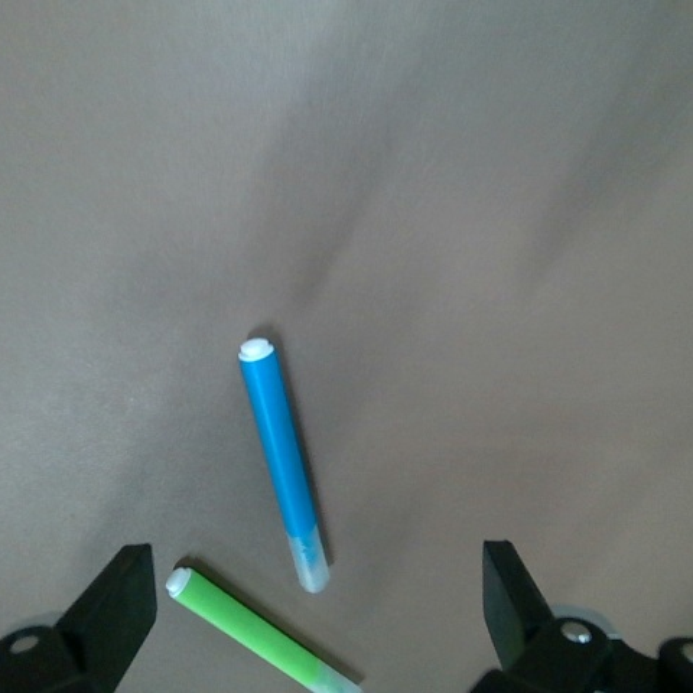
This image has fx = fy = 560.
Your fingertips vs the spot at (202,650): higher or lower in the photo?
Higher.

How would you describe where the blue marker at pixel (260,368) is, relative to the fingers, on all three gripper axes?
2.8 centimeters to the left, 4.3 centimeters up and 7.8 centimeters forward.

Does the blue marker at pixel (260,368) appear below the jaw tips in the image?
No.

